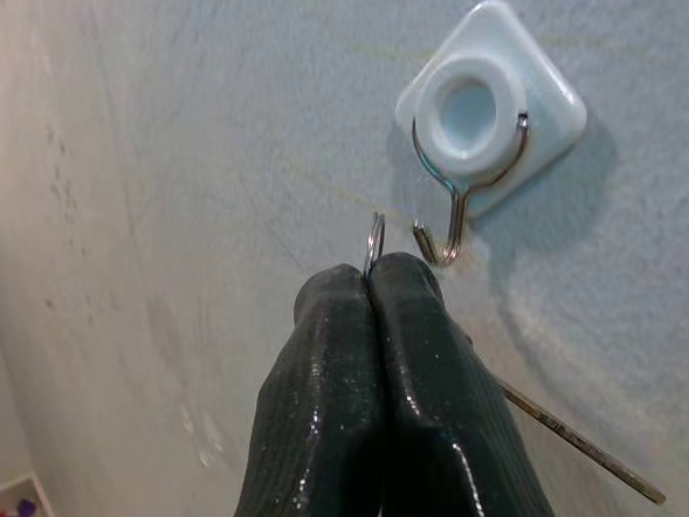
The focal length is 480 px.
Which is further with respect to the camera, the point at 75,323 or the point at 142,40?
the point at 75,323

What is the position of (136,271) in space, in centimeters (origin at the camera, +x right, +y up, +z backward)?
(-15.0, -1.0, -33.9)

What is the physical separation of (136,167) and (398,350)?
0.911 feet

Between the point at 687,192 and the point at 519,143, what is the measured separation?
0.111ft

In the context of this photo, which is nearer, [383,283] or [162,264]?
[383,283]

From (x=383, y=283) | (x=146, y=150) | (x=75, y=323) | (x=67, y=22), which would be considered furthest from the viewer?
(x=75, y=323)

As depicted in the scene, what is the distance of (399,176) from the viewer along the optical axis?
0.142m

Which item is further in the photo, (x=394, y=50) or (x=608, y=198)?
(x=394, y=50)

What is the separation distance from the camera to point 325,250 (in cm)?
17.6

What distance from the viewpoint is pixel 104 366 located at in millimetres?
460

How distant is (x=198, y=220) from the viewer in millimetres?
249

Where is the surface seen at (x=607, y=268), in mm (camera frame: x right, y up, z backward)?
(58, -2, -106)

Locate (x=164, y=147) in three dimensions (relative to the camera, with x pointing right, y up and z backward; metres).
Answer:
(-0.100, 0.061, -0.261)

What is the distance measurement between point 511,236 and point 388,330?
0.063 metres

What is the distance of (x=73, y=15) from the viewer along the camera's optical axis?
0.321m

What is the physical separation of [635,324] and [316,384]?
8.0cm

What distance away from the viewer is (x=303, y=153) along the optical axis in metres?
0.174

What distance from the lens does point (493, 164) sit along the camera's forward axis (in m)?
0.113

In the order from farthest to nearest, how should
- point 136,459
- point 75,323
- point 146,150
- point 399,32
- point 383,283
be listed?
point 75,323 → point 136,459 → point 146,150 → point 399,32 → point 383,283

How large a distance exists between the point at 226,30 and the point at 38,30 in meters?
0.303

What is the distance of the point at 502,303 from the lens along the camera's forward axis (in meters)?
0.126

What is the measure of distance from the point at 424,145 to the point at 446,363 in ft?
0.246

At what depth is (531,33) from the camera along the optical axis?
10.6 cm
